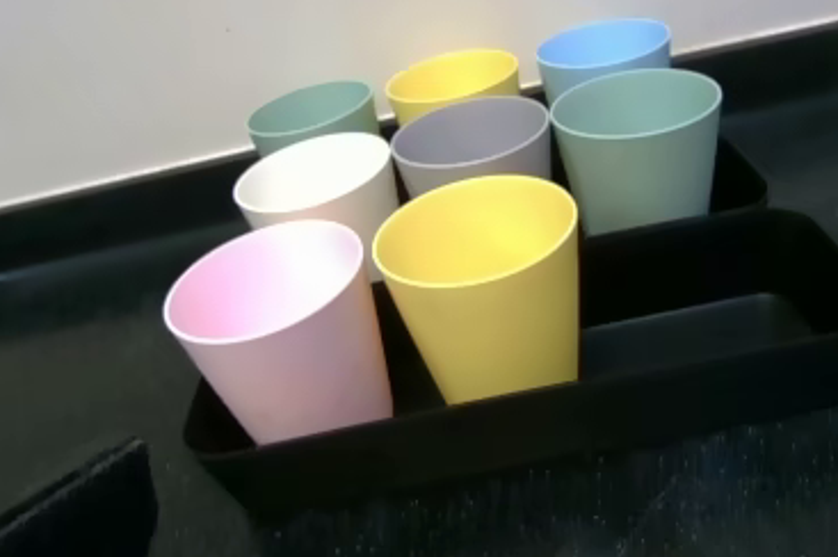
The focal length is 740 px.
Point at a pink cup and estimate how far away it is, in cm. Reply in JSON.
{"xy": [270, 304], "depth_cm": 30.3}
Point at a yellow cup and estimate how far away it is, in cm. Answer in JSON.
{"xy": [473, 249], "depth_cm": 31.0}
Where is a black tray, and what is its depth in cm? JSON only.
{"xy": [727, 307], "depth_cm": 33.9}
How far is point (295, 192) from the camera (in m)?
0.362
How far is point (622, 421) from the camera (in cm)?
27.1
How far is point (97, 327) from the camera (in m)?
0.451
